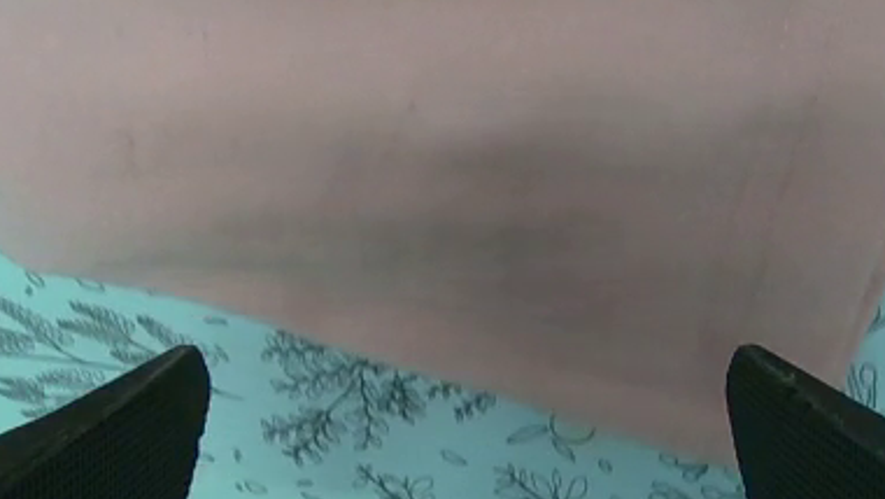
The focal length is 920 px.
Along the gripper's pointing direction, how far is the fingertip plane from the cloth at column 501, row 36? A rough figure will do.
Still 4 cm.

